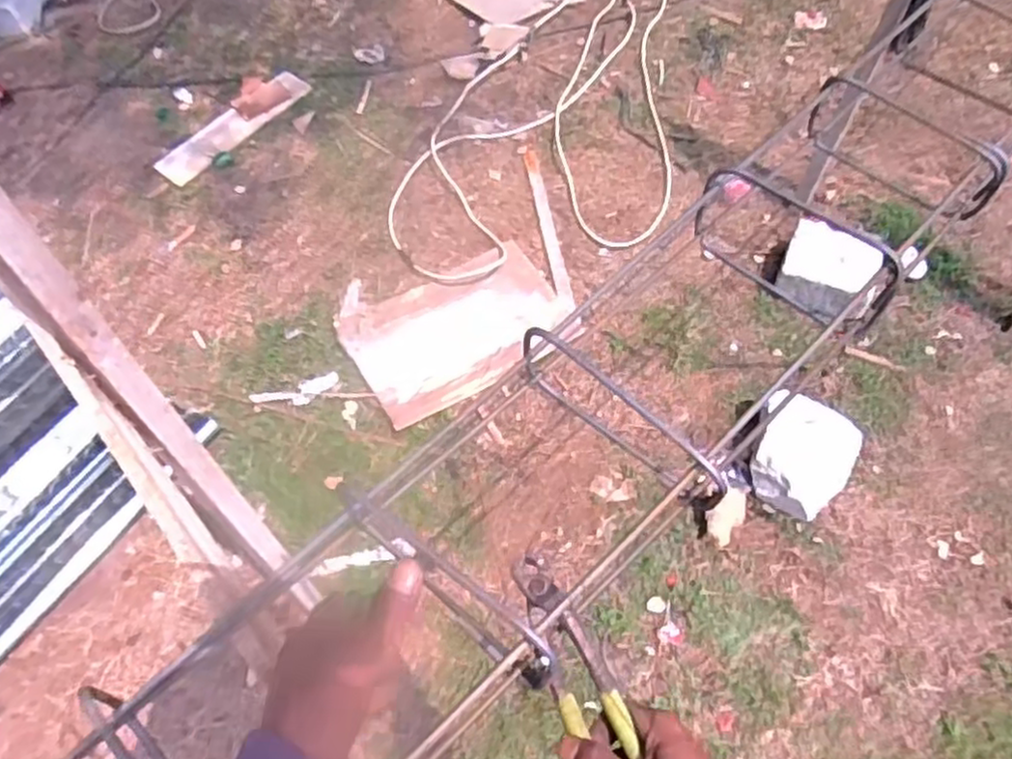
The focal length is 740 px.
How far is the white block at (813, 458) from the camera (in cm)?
146.3
